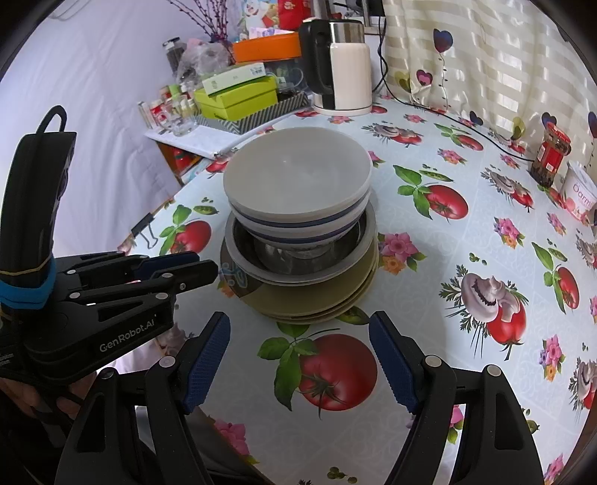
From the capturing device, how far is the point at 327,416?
0.149 meters

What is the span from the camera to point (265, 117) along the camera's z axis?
1.540ft

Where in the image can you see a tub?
[580,194]

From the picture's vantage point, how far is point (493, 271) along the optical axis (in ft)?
0.618

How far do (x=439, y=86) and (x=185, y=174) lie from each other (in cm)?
98.2

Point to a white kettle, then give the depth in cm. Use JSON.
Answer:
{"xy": [343, 67], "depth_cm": 35.0}

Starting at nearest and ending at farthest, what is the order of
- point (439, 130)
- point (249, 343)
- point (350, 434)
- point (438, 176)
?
1. point (350, 434)
2. point (249, 343)
3. point (438, 176)
4. point (439, 130)

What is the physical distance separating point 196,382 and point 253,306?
11.5cm

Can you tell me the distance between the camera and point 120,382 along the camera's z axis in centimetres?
5.8

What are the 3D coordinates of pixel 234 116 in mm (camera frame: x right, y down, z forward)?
(-149, -325, 460)

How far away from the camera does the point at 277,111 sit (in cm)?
48.2

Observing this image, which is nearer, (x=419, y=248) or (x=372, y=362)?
(x=372, y=362)

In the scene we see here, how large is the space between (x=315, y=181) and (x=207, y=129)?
54.0 cm

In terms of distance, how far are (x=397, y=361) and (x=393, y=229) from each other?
0.645 feet

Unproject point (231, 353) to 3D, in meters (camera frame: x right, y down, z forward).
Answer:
(-0.062, 0.093, 0.194)

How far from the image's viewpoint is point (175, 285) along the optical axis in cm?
12.7

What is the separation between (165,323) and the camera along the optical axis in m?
0.099

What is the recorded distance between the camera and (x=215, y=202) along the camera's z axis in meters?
0.326

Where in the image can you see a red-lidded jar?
[550,157]

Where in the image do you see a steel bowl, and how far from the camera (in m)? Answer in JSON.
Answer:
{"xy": [299, 261], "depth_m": 0.202}

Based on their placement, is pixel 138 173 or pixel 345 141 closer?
pixel 345 141
